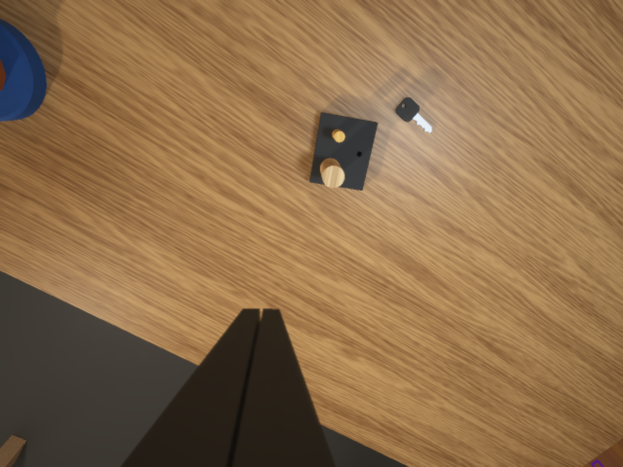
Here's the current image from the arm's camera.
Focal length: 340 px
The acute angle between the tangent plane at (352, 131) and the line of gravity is 90 degrees.
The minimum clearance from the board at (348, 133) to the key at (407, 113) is 2.1cm.
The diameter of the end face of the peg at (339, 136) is 1.0cm.
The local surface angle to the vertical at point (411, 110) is 90 degrees.
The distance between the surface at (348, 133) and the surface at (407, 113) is 6.2cm.
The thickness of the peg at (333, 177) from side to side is 2.0cm.
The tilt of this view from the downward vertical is 22 degrees.
